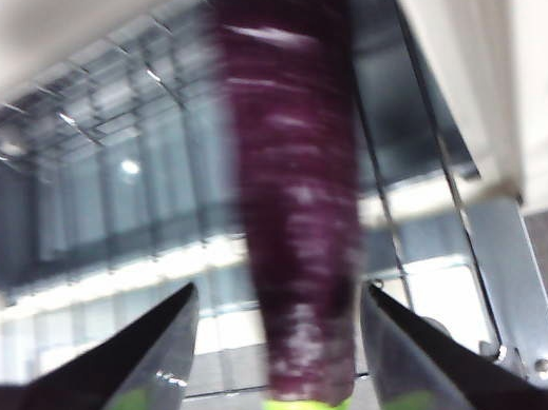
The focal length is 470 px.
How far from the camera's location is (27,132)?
296 mm

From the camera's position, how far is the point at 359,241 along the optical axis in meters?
0.133

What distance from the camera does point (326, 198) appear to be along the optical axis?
4.82 inches

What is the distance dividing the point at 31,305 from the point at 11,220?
0.053 metres

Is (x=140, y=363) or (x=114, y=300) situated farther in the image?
(x=114, y=300)

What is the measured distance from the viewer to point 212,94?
0.841 feet

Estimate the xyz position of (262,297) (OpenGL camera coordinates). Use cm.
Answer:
(-0.3, -2.5, -12.5)

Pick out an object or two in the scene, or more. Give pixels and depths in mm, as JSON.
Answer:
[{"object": "dark purple eggplant", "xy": [289, 216], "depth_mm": 121}]

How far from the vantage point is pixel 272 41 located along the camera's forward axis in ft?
0.399

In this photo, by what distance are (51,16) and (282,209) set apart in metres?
0.121

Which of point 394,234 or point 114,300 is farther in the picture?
point 114,300

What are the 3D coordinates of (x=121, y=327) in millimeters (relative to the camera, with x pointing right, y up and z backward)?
(-78, -63, -246)

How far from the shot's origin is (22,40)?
187 millimetres

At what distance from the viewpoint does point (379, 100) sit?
0.576ft

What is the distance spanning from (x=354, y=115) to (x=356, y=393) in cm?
14.2

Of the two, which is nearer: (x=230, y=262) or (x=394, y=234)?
(x=394, y=234)

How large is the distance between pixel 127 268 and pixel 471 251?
0.175m

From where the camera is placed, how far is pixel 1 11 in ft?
0.541
